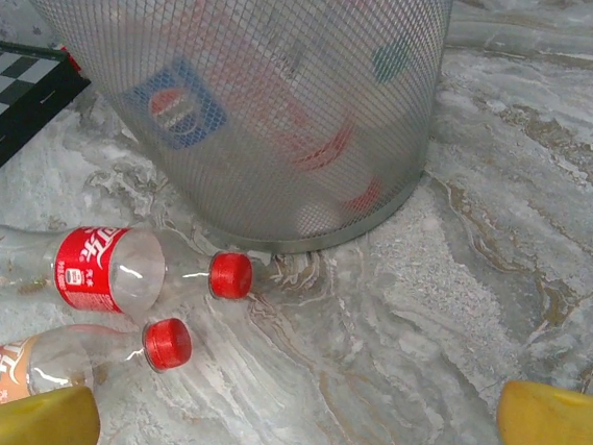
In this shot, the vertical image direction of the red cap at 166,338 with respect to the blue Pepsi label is down.
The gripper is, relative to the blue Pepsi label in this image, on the right.
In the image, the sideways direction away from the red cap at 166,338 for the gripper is right.
